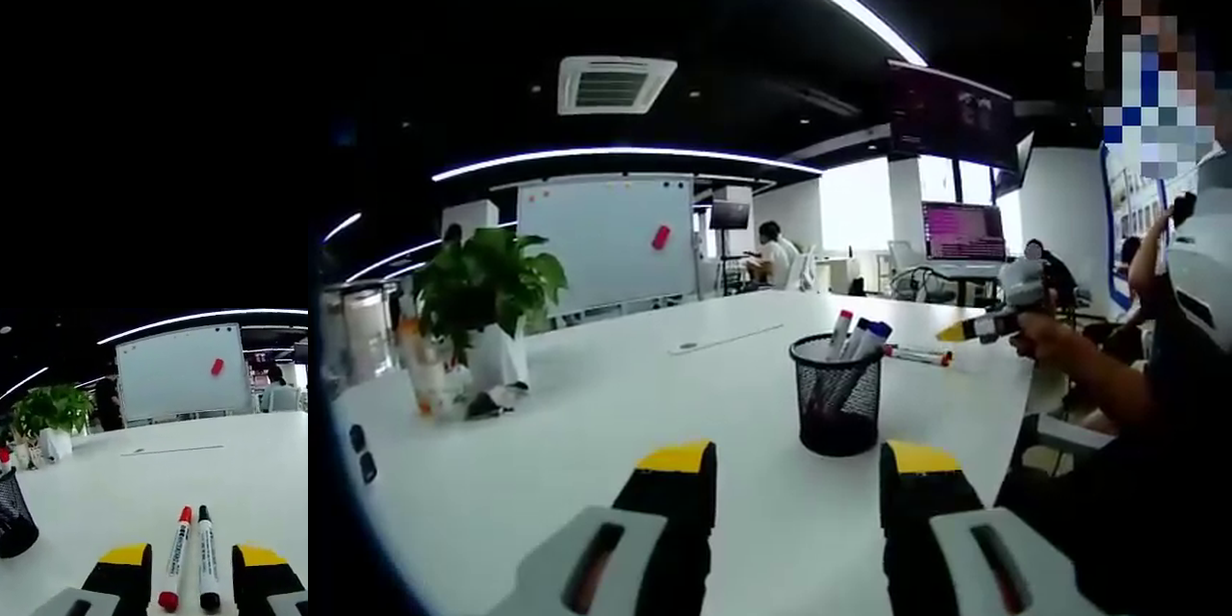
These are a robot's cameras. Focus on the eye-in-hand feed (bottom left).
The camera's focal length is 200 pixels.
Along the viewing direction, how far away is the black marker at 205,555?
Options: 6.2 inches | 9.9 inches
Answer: 6.2 inches
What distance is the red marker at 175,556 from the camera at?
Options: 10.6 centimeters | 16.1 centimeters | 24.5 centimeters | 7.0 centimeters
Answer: 16.1 centimeters
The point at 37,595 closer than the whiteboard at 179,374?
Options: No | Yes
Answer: Yes
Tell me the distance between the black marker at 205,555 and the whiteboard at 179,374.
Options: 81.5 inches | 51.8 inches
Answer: 51.8 inches
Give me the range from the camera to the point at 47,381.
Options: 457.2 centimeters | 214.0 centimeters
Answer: 457.2 centimeters
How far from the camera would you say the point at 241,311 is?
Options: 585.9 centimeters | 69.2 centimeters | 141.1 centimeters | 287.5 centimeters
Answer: 287.5 centimeters
